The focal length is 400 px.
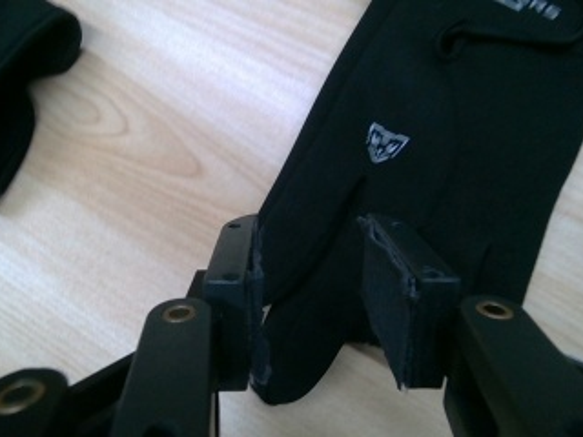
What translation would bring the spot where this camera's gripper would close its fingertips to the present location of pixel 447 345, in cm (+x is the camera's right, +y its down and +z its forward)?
(2.4, 1.5, -3.9)

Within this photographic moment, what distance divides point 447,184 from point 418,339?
0.318 ft

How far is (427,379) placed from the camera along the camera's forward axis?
0.075 meters

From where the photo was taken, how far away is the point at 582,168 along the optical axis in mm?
164

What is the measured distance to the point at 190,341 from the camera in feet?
0.202

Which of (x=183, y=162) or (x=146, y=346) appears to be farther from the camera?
(x=183, y=162)

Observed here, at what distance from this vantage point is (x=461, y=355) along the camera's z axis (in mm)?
68

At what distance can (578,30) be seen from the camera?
0.552 ft

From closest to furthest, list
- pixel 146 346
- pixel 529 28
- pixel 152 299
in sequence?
pixel 146 346, pixel 152 299, pixel 529 28

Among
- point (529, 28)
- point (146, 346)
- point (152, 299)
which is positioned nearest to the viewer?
point (146, 346)

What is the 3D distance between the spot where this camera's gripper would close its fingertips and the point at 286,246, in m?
0.038

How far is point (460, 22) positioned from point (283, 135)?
8.9 centimetres

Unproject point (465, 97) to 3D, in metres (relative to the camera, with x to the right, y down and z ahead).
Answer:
(0.071, -0.049, 0.163)

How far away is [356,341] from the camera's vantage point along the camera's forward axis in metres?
0.146

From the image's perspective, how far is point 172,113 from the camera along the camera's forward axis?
0.164 m

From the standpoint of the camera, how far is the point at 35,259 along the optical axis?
15.0 cm

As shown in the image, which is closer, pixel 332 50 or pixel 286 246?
pixel 286 246

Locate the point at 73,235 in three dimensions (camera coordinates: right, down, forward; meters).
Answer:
(-0.086, 0.007, 0.152)

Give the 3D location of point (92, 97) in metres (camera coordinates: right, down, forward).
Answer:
(-0.085, -0.052, 0.165)

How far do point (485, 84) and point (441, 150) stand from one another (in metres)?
0.036

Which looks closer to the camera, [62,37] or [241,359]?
[241,359]

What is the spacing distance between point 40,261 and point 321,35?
149 millimetres

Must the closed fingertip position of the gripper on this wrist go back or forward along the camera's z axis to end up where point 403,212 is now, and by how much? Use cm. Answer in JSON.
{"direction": "forward", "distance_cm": 3.7}

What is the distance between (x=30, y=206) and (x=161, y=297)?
0.216ft

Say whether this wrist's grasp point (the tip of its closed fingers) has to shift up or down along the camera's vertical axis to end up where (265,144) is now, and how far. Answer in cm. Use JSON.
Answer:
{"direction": "up", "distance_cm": 3.9}

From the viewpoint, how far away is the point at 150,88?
16.6cm

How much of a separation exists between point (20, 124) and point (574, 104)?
0.742 feet
